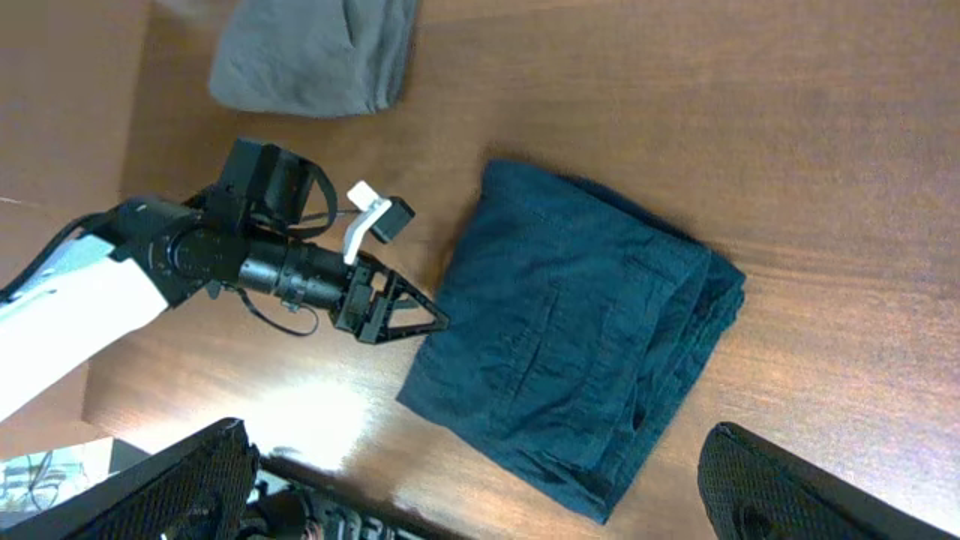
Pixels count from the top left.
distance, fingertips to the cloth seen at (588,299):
38.0 cm.
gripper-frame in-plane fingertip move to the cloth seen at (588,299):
Right by 10.4 cm; down by 14.6 cm.
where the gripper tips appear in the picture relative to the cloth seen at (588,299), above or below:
Below.
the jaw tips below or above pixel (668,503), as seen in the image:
Above.
